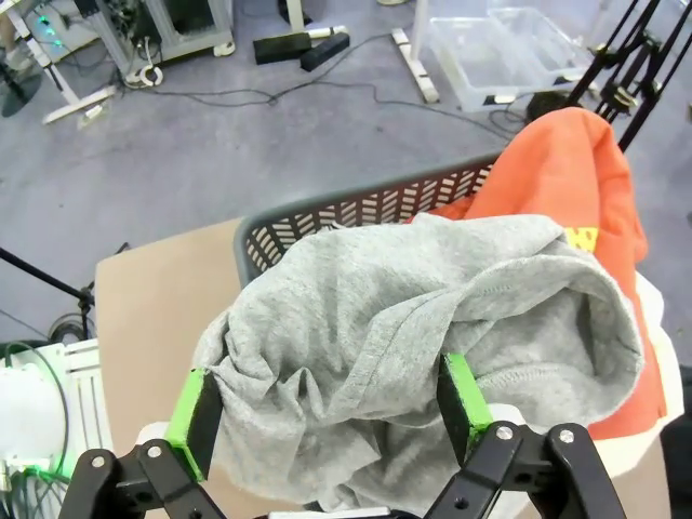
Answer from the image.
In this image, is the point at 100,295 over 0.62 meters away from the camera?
No.
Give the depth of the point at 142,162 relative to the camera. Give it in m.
Looks like 1.510 meters.
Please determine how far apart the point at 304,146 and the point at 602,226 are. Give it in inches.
About 53.6 inches, straight-line.
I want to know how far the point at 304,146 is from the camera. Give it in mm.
Maybe 1498 millimeters.
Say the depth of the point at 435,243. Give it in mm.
It's 167 millimeters away.
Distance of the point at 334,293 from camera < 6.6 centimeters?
No.
